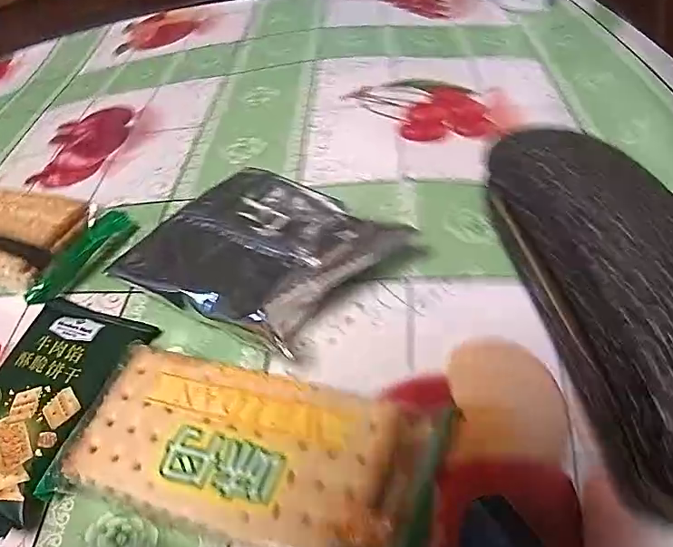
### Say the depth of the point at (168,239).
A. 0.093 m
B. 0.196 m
B

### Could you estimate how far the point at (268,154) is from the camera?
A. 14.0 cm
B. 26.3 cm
B

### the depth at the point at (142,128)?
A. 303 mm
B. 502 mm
A

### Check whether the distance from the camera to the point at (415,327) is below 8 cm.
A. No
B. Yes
A

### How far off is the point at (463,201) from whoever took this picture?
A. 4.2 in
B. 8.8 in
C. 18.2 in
B

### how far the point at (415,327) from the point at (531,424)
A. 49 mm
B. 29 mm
A

